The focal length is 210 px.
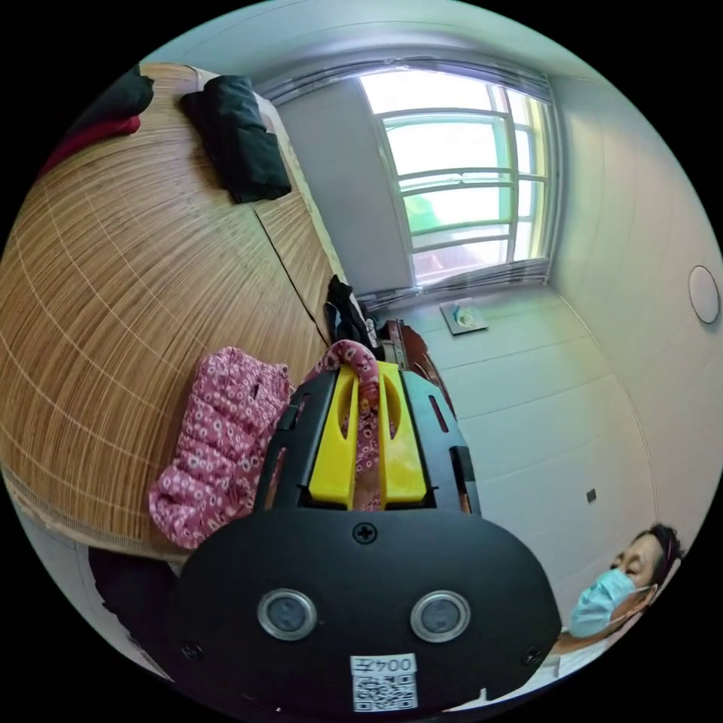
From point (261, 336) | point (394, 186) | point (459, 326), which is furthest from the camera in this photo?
point (459, 326)

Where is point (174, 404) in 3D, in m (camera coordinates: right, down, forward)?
(-0.282, 0.052, 0.238)

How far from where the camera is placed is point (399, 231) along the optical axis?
6.633ft

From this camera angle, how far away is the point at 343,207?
1769 millimetres

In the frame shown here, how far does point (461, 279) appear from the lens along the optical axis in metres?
2.407

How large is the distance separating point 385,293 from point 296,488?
279.5 centimetres

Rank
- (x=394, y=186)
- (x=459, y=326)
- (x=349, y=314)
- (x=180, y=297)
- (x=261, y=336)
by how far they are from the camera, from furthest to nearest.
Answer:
(x=459, y=326)
(x=394, y=186)
(x=349, y=314)
(x=261, y=336)
(x=180, y=297)

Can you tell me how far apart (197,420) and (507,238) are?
3.203 meters

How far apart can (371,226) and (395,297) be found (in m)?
0.958

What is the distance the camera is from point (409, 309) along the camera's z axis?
2792 mm

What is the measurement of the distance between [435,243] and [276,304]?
2.353m

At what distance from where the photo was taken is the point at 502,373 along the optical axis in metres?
1.977

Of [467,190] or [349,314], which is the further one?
[467,190]

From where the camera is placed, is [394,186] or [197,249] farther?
[394,186]

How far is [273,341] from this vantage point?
1.812ft

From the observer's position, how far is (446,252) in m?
2.280

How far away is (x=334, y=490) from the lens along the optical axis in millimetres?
62

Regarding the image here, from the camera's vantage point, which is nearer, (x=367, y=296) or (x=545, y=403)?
(x=545, y=403)

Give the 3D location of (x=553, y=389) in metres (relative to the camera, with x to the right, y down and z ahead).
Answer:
(2.001, 0.219, 1.693)

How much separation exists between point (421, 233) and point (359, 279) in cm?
93.0

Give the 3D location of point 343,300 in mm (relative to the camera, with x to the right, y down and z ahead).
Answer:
(-110, -384, 1157)

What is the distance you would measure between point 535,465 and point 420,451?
224.7 cm

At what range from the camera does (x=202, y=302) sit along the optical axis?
321 mm
